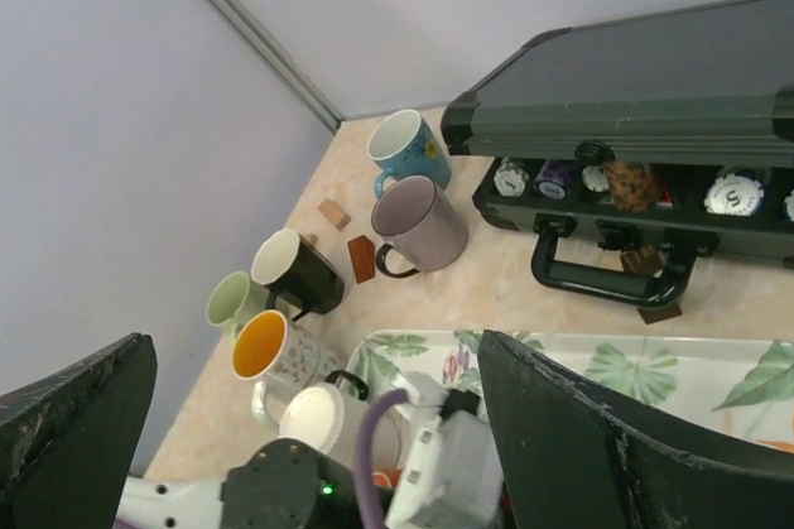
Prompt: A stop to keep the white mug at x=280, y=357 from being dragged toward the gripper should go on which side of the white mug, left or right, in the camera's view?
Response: Right.

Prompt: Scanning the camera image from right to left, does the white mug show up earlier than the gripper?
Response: No.

